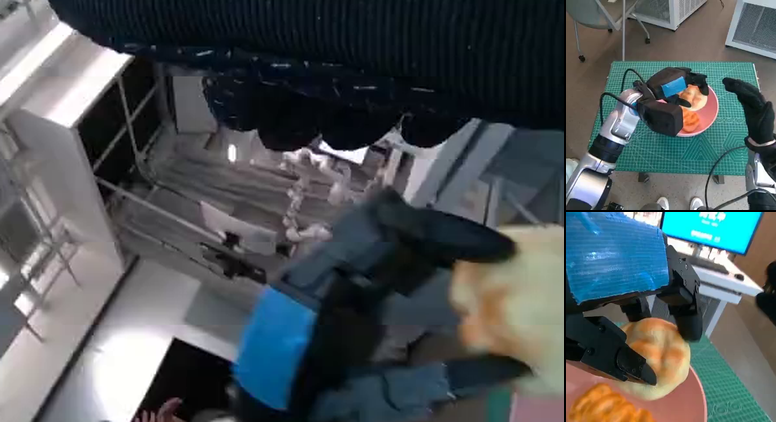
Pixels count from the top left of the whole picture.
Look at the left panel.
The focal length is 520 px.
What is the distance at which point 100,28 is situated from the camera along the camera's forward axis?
10.5 centimetres

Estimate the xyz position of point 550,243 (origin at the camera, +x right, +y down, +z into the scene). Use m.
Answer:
(0.098, 0.012, 0.189)

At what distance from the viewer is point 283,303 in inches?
7.71

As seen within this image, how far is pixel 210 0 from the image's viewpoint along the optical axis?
10.2cm

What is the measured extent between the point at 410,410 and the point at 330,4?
15.7cm

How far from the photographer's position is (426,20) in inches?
3.83

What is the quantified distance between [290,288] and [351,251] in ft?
0.09

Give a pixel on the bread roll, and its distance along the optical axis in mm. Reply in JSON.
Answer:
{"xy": [538, 306], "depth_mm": 183}

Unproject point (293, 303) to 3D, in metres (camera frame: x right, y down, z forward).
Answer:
(0.004, 0.034, 0.195)

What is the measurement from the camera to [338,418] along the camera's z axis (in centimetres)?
20.8

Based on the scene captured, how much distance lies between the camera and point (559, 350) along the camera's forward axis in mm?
180

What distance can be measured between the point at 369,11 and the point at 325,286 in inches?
4.56

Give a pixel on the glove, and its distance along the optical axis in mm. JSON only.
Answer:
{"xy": [397, 7], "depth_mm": 98}

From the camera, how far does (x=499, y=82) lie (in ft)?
0.32

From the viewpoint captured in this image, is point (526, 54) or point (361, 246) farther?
point (361, 246)

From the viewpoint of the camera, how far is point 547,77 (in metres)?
0.09

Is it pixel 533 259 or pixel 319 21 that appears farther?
pixel 533 259

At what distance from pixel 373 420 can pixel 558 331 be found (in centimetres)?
7.5

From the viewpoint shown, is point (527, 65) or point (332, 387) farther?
point (332, 387)
